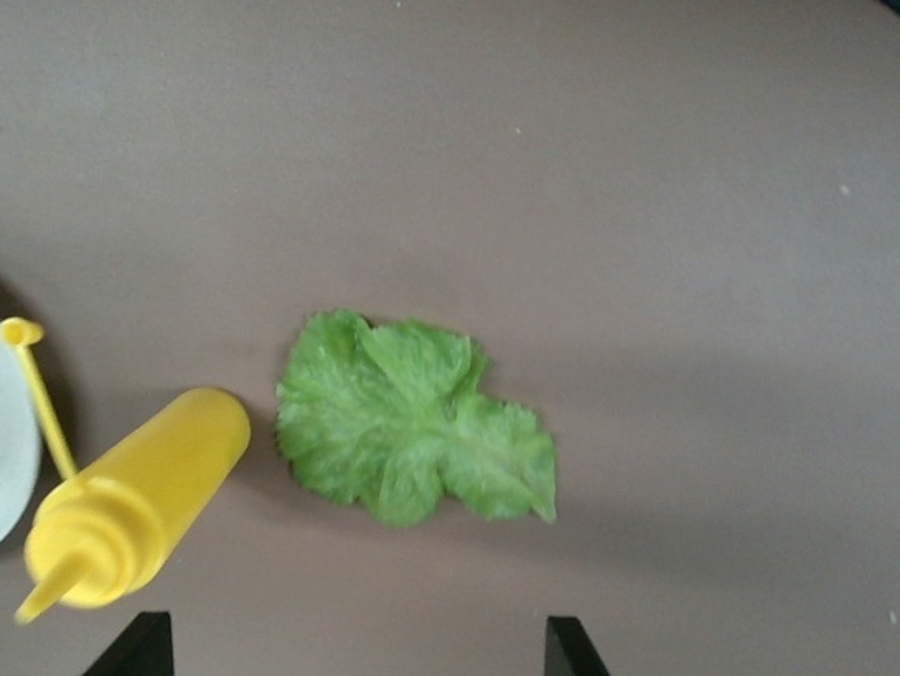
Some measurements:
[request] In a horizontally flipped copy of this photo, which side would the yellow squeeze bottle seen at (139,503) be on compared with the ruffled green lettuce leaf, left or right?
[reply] right
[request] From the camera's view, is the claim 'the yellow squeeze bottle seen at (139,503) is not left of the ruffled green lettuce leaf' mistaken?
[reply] yes
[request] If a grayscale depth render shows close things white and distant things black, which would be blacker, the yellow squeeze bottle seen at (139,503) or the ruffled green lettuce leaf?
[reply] the ruffled green lettuce leaf
